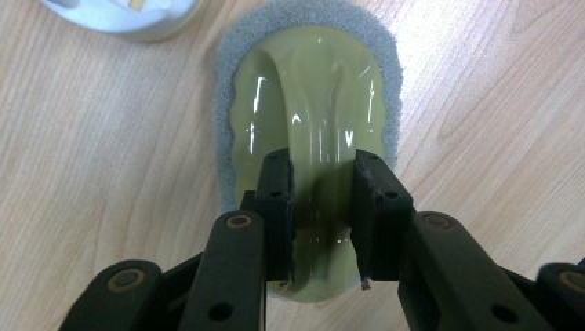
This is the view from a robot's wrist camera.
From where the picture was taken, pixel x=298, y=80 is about 0.097 m away.
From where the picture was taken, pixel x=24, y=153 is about 0.145 m away.
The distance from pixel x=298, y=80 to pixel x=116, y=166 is 0.108 m.
